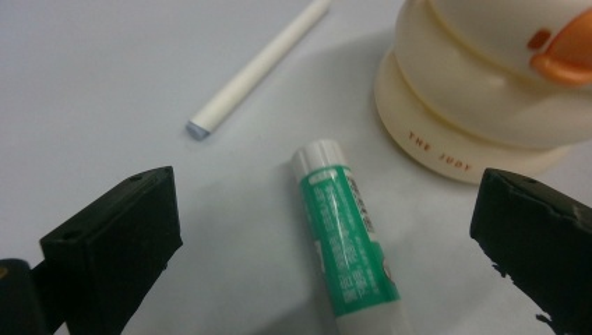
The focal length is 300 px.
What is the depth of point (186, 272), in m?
0.13
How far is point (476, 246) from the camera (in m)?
0.14
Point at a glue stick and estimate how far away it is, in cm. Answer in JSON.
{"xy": [345, 244], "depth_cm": 11.3}
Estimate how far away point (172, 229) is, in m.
0.08
